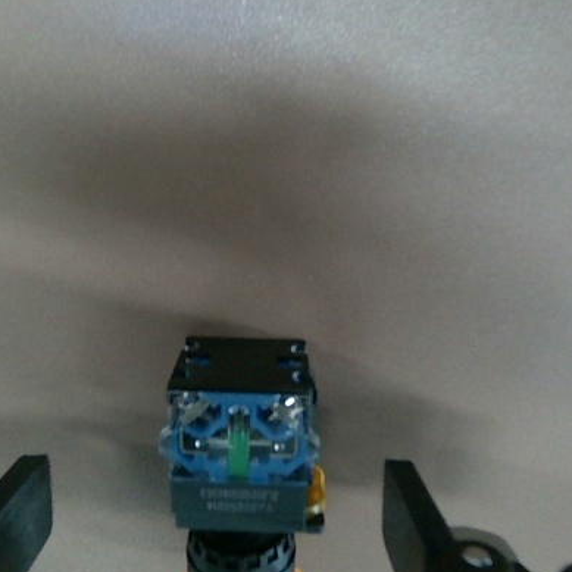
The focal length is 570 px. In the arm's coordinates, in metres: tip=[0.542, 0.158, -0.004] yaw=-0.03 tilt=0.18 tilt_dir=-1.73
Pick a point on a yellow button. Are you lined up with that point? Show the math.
Yellow button: at (238, 477)
Where the gripper would land: (222, 472)
Offset right in the image ≈ 0.007 m
Offset up in the image ≈ 0.019 m
Image right, in the arm's axes = (cos(yaw), sin(yaw)) = (cos(-0.03), sin(-0.03)) = (1.000, -0.030)
Image up, in the arm's axes = (-sin(yaw), cos(yaw)) = (0.030, 1.000)
Move = offset right × image right + offset up × image up = 0.007 × (1.000, -0.030) + 0.019 × (0.030, 1.000) = (0.008, 0.019) m
Goal = tip + move = (0.542, 0.158) + (0.008, 0.019) = (0.550, 0.177) m
Length of the move = √(0.008² + 0.019²) = 0.021 m
Lined up (within 0.02 m)? 0.021 ≥ 0.02, so no
